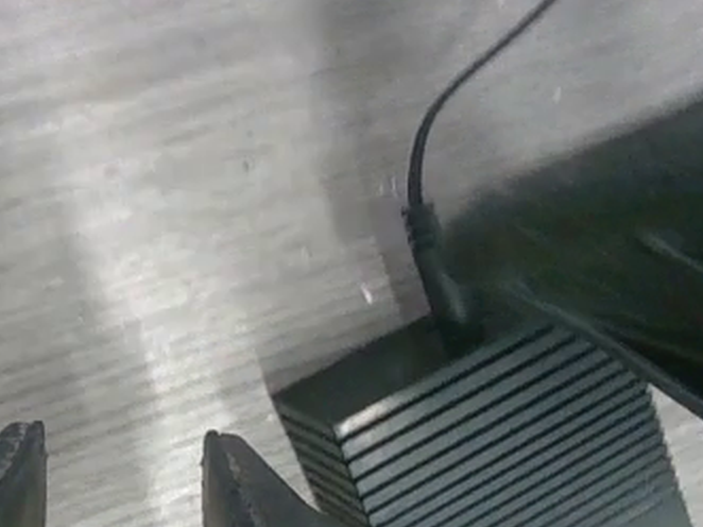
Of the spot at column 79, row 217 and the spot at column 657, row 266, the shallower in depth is the spot at column 657, row 266.
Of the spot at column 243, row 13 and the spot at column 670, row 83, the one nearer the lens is the spot at column 243, row 13.
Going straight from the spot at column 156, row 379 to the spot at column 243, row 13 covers 74mm.
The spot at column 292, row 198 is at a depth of 191mm.
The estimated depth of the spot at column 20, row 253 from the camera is 166mm.
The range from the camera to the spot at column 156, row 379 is 180mm.
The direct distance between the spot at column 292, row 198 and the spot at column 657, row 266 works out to 74mm.
